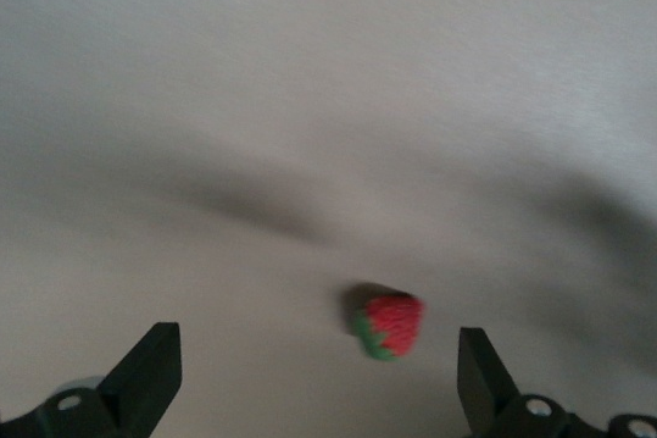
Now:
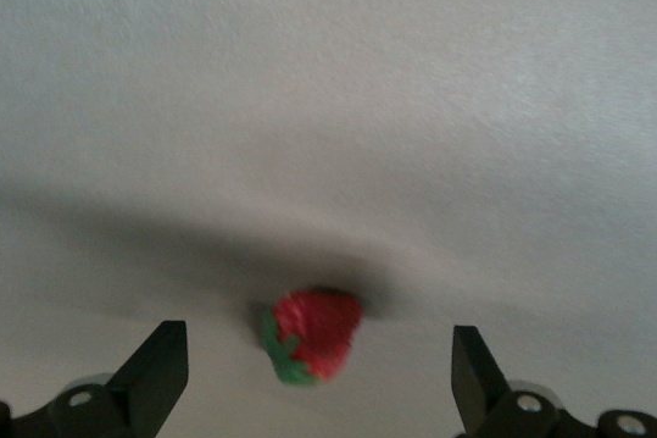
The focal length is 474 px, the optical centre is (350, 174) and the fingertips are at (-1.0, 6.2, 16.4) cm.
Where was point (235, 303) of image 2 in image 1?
[333, 297]
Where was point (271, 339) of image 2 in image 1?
[362, 328]
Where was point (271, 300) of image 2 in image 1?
[358, 297]
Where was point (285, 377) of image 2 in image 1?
[372, 353]
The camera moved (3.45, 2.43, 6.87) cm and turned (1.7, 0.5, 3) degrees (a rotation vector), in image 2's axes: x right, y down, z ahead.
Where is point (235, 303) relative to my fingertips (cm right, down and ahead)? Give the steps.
Same point in image 1: (333, 297)
Lens distortion: small
With the camera's turn undone = (333, 297) rotated by (-1.7, -0.5, -3) degrees = (336, 313)
Parallax in x = 336 - 235 = 101 px
Pixels from centre = 336 - 350 = -14 px
Depth = (focal length * move right - pixels from centre * move ahead) / parallax = (474 * 3.45 - (-14) * 6.87) / 101 = (1635.3 - (-96.18)) / 101 = 1731.48 / 101 = 17.1 cm
Right of the camera = (x - centre x) * depth / focal length = (235 - 350) * 17.1 / 474 = -4.1 cm
Down from the camera = (y - centre y) * depth / focal length = (303 - 174) * 17.1 / 474 = 4.7 cm
Offset = (right, down, depth) - fingertips = (-4.1, 4.7, 17.1) - (-1.0, 6.2, 16.4) = (-3.1, -1.5, 0.7) cm
Between the fingers? maybe
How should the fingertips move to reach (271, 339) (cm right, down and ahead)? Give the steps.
Same point in image 1: (362, 328)
Lens distortion: small
With the camera's turn undone = (362, 328) rotated by (-1.7, -0.5, -3) degrees = (366, 343)
Parallax in x = 366 - 271 = 95 px
Pixels from centre = 366 - 350 = 16 px
Depth = (focal length * move right - pixels from centre * move ahead) / parallax = (474 * 3.45 - 16 * 6.87) / 95 = (1635.3 - 109.92) / 95 = 1525.38 / 95 = 16.1 cm
Right of the camera = (x - centre x) * depth / focal length = (271 - 350) * 16.1 / 474 = -2.7 cm
Down from the camera = (y - centre y) * depth / focal length = (339 - 174) * 16.1 / 474 = 5.6 cm
Offset = (right, down, depth) - fingertips = (-2.7, 5.6, 16.1) - (-1.0, 6.2, 16.4) = (-1.7, -0.6, -0.3) cm
Between the fingers? yes
